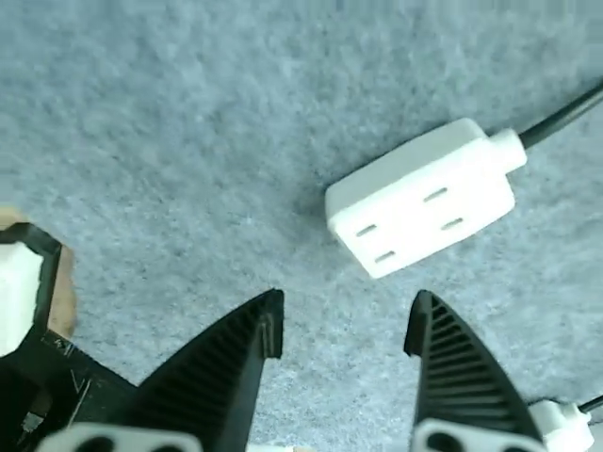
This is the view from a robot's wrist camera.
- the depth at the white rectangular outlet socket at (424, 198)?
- 124 mm
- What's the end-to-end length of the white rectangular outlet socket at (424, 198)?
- 59 mm
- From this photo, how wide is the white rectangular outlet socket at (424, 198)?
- 35 mm
